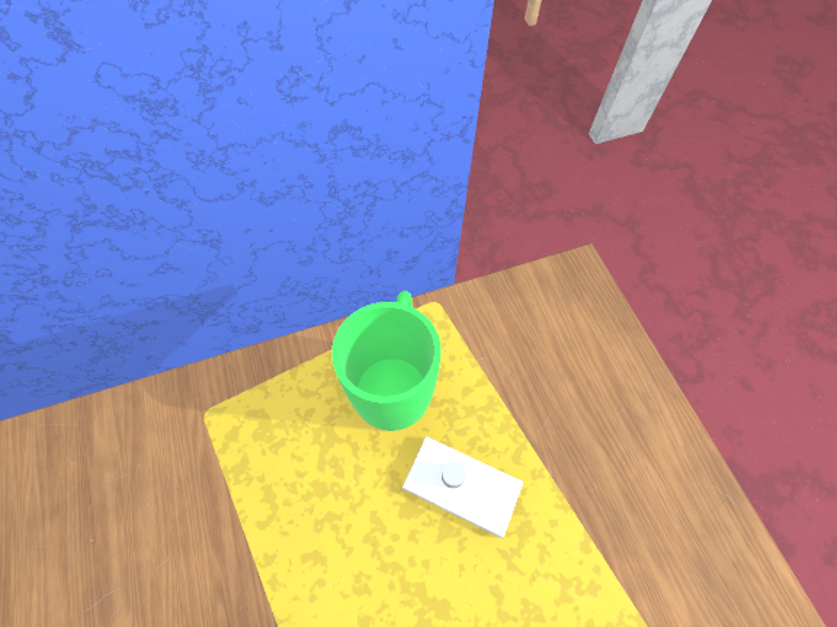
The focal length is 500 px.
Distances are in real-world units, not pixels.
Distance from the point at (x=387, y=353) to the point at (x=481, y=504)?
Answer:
Approximately 154 mm
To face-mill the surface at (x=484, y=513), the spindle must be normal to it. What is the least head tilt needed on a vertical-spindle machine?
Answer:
Approximately 0 degrees
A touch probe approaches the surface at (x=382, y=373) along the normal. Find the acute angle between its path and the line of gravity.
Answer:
Approximately 0 degrees
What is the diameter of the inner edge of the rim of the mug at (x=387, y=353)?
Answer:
Approximately 71 mm
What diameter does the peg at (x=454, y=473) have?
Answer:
Approximately 19 mm
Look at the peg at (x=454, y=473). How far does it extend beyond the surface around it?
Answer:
Approximately 17 mm
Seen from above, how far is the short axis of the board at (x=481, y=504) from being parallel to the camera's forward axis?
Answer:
Approximately 25 degrees
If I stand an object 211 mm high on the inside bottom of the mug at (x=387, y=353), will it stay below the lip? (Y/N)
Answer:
N
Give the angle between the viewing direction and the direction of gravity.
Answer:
Approximately 27 degrees
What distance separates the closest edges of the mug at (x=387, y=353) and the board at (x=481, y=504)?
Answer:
Approximately 16 mm
